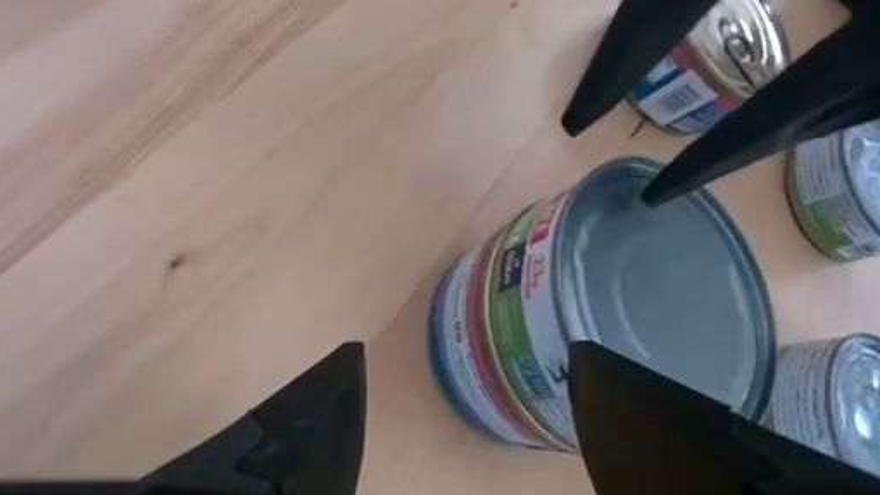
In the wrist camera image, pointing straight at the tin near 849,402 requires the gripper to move down.
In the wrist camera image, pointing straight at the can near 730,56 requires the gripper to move up.
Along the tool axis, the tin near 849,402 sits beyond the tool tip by 12.3 centimetres.
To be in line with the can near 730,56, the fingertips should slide 14.3 centimetres to the right.
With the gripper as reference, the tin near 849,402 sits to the right.
